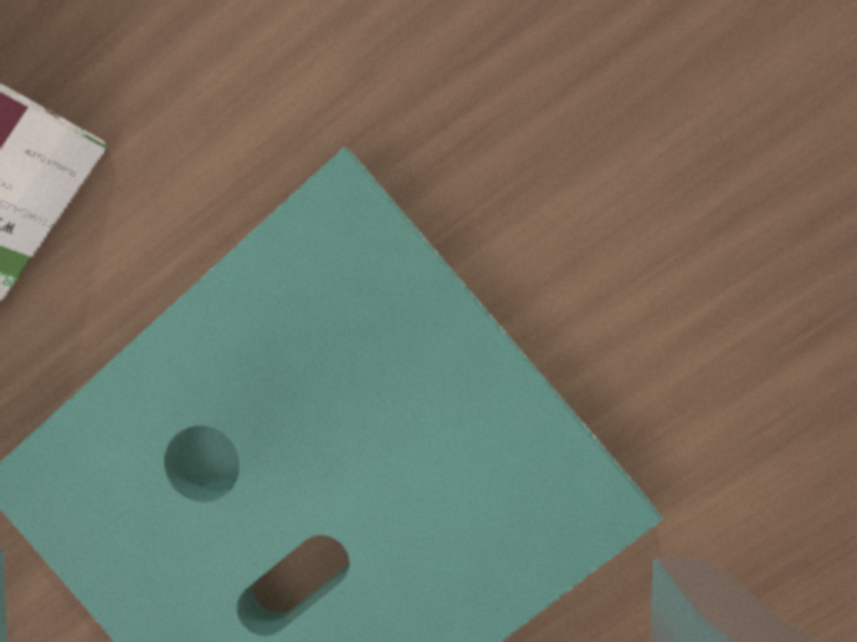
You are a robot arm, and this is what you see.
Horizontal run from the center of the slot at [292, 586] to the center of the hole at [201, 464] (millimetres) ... 31 mm
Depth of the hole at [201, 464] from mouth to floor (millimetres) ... 7 mm
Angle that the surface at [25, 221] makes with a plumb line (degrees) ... 36 degrees
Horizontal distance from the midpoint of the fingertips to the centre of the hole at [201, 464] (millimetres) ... 36 mm
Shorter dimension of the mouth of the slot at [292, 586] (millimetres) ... 11 mm
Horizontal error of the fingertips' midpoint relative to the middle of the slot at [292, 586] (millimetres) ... 19 mm
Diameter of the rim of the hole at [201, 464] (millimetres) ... 16 mm
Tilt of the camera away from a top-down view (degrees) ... 7 degrees
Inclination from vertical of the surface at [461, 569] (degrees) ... 90 degrees
